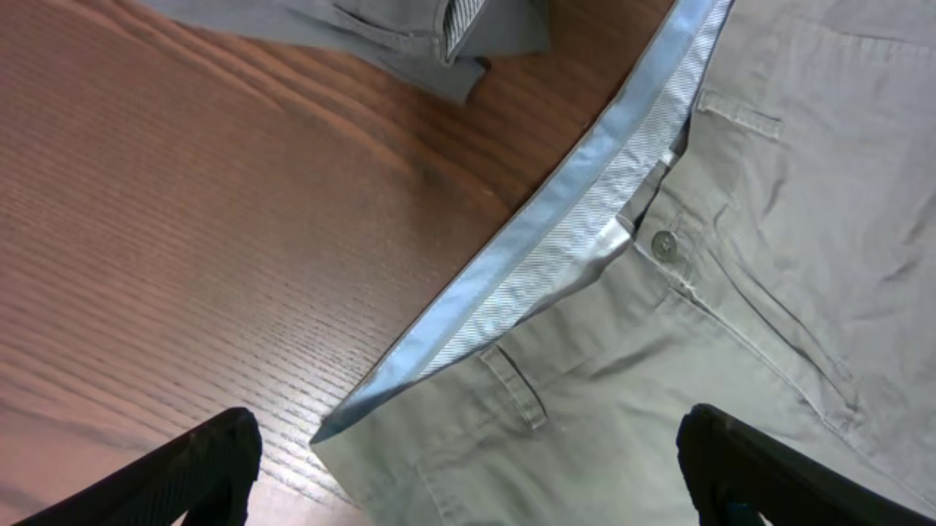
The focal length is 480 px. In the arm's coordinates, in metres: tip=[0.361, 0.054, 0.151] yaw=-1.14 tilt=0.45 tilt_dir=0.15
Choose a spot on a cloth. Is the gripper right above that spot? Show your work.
Cloth: at (755, 314)
Going straight down, the gripper lands at: (430, 319)
Gap right in the picture ≈ 0.190 m
Gap up in the picture ≈ 0.001 m
Picture right, in the arm's axes = (cos(yaw), sin(yaw)) = (cos(-1.14), sin(-1.14)) = (0.418, -0.909)
Picture up, in the arm's axes = (-sin(yaw), cos(yaw)) = (0.909, 0.418)
Move = gap right × picture right + gap up × picture up = 0.190 × (0.418, -0.909) + 0.001 × (0.909, 0.418) = (0.080, -0.172) m
Target = tip + move = (0.361, 0.054) + (0.080, -0.172) = (0.441, -0.118) m
Length of the move = √(0.080² + (-0.172)²) = 0.190 m
Lined up (within 0.02 m)? 0.190 ≥ 0.02, so no
